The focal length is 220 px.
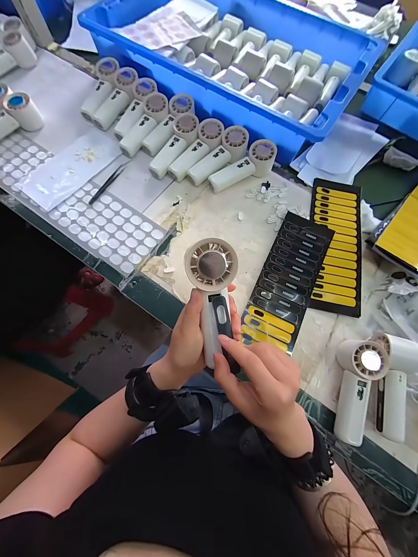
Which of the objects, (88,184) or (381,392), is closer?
(381,392)

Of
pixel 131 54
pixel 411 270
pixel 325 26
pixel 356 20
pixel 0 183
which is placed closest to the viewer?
pixel 411 270

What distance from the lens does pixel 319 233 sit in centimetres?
45.5

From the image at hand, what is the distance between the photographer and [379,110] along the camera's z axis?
602 millimetres

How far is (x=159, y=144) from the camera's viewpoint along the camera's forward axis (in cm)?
51.4

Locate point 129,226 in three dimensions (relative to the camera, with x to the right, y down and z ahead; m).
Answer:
(-0.169, -0.110, 0.458)

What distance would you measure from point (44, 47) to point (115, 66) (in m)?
0.34

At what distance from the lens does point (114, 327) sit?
3.604ft

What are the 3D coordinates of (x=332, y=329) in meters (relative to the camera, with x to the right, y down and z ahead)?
(0.234, 0.097, 0.409)

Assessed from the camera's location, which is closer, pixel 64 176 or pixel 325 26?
pixel 64 176

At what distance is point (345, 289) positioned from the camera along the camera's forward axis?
1.400ft

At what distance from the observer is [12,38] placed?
59.2 cm

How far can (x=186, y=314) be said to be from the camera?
24.1 centimetres

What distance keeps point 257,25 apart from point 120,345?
1352 millimetres

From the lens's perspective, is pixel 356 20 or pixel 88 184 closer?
pixel 88 184

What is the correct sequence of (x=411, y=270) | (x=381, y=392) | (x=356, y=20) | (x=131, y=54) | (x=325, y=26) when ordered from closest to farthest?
(x=381, y=392)
(x=411, y=270)
(x=131, y=54)
(x=325, y=26)
(x=356, y=20)

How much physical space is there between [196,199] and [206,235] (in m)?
0.09

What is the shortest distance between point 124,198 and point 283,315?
41.8 centimetres

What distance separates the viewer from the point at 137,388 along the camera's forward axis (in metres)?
0.28

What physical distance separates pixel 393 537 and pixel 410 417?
141.0 cm

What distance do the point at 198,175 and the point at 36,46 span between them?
2.361 feet

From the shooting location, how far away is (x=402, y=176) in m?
0.57

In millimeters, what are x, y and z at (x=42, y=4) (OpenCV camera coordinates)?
(-555, -917, 721)
